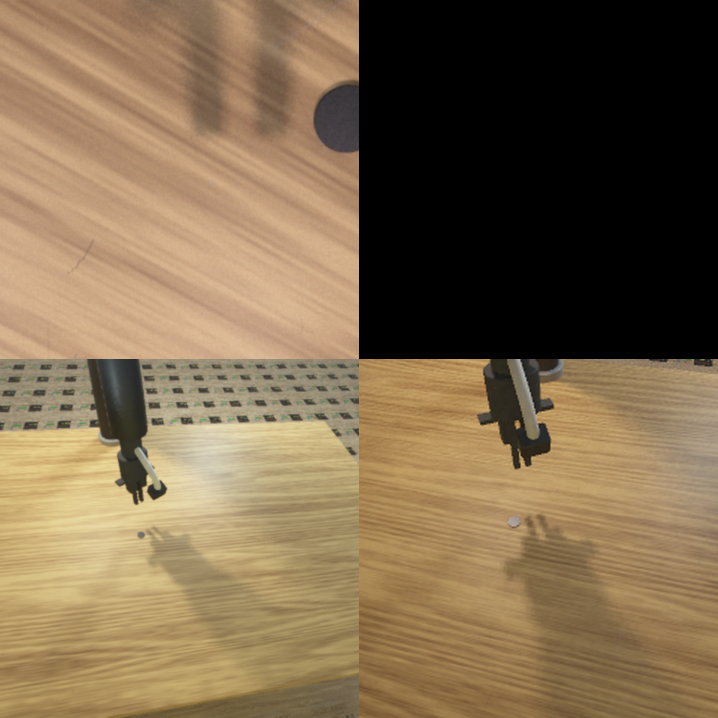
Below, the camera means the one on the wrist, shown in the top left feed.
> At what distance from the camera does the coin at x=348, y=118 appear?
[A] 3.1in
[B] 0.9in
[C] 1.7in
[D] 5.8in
[D] 5.8in
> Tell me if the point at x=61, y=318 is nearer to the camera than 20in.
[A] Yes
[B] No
[A] Yes
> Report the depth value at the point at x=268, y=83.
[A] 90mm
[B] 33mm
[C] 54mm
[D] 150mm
[D] 150mm
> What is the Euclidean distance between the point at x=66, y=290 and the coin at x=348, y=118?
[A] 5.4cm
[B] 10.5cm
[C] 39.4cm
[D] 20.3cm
[B] 10.5cm
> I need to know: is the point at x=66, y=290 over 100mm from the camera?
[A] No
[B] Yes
[B] Yes
